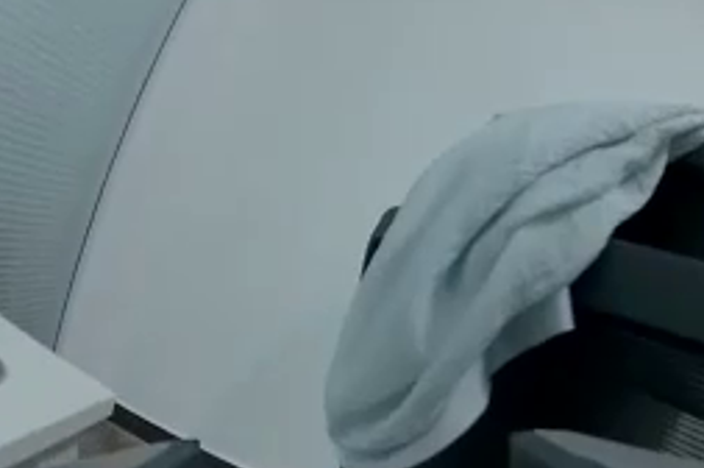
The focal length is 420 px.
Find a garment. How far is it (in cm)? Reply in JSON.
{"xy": [468, 279], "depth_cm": 19.8}
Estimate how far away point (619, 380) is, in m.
0.20
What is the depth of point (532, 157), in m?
0.22
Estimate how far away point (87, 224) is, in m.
1.07
